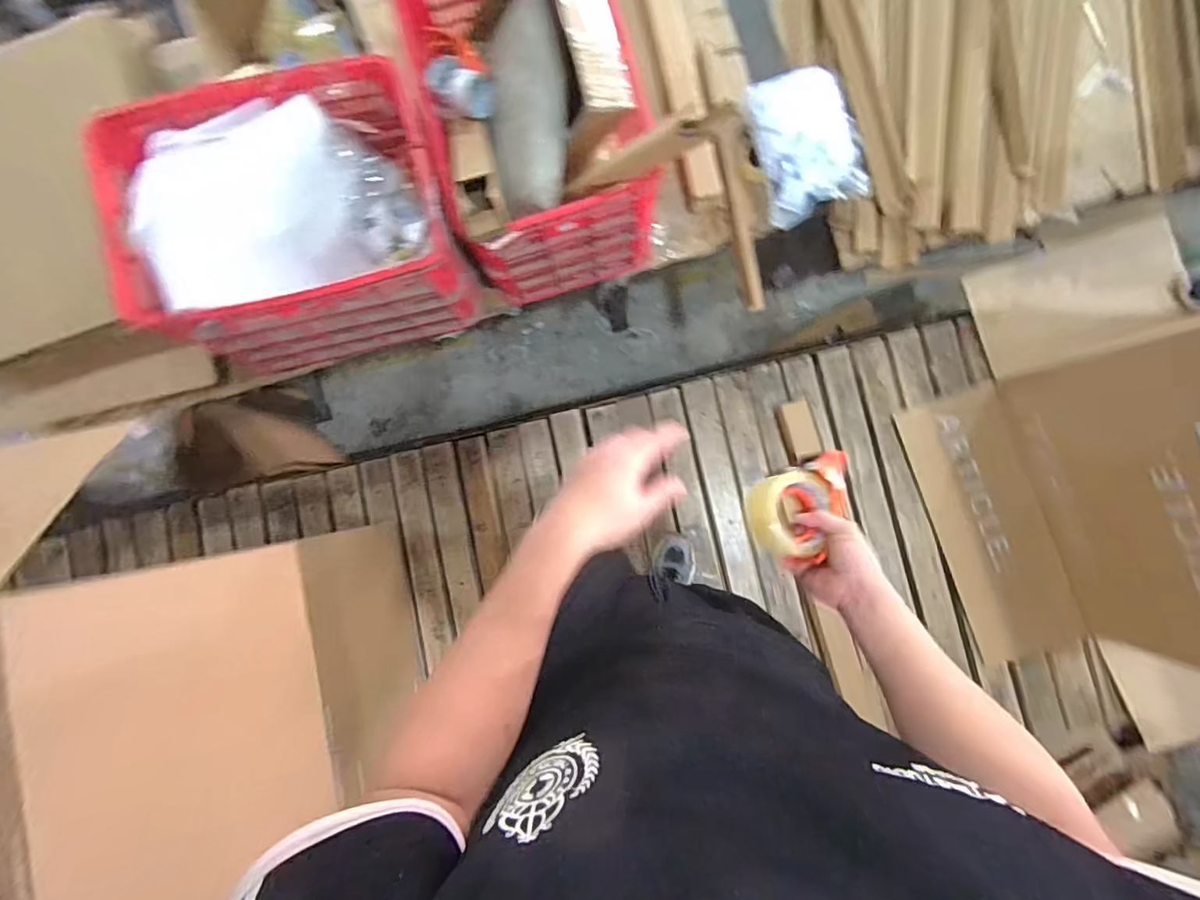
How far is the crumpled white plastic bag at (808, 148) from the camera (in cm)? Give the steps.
Edges: (775, 76), (810, 216)
True size ≈ 35.4 cm
Apparent size = √((810 - 775)² + (216 - 76)²) = 144 px
Focal length ≈ 510 px
Distance from the camera = focal length · true size / apparent size = 510 · 35.4 / 144 = 125.4 cm
